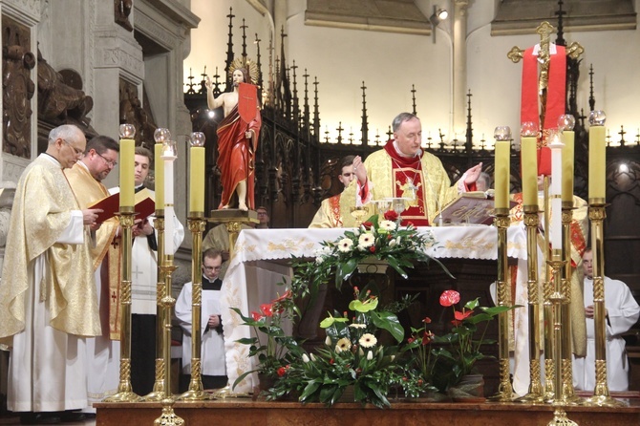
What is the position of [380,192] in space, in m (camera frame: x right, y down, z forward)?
(0.40, -0.13, 6.96)

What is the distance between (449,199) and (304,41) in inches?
378

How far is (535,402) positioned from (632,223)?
1073 cm

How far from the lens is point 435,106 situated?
656 inches

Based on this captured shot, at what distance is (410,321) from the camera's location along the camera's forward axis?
18.8 ft

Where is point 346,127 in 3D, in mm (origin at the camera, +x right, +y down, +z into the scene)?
(395, -1287, 16031)

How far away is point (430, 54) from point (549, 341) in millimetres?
12464

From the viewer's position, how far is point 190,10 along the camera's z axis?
39.5ft

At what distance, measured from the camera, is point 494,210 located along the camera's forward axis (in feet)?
17.7

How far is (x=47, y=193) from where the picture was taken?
643cm

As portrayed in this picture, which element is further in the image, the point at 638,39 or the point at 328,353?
the point at 638,39

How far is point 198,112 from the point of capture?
11766 mm

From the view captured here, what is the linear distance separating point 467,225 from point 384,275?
1.81 ft

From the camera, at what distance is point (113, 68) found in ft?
31.7

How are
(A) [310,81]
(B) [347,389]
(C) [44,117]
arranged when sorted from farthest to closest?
(A) [310,81], (C) [44,117], (B) [347,389]

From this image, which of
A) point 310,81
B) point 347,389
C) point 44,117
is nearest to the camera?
point 347,389

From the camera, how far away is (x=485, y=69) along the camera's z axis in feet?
54.9

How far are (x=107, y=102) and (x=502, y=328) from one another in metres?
5.47

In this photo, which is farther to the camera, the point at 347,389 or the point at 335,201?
the point at 335,201

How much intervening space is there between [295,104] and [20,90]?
602 cm

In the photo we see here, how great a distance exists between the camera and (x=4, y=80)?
7.24m

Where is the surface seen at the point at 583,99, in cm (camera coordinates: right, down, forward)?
(393, -169, 1592)

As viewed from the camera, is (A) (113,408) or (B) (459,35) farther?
(B) (459,35)
